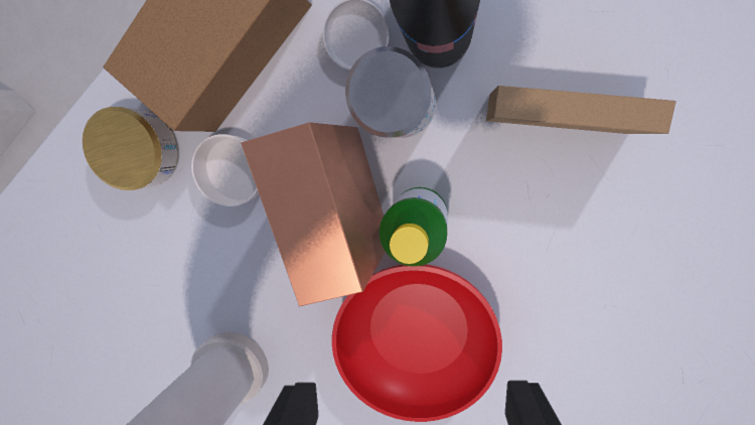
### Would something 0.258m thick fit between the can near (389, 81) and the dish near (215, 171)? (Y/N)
N

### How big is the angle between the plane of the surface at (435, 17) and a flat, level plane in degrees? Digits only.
61

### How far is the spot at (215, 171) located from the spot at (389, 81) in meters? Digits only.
0.254

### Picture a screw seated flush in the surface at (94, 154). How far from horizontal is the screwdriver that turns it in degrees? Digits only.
90

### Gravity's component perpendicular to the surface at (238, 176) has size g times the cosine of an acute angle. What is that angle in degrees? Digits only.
0

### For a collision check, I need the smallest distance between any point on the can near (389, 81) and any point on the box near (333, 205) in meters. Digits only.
0.021

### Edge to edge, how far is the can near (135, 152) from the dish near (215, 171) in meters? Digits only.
0.028

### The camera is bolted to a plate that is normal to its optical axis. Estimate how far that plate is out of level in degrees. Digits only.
14

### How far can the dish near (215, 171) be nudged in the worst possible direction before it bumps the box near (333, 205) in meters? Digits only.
0.054

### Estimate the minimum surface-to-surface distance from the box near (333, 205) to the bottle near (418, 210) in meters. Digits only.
0.009

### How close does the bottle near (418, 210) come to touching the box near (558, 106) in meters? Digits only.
0.089

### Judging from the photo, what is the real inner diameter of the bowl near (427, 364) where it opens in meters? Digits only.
0.173

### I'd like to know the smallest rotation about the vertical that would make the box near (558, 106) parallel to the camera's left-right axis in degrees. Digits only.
4

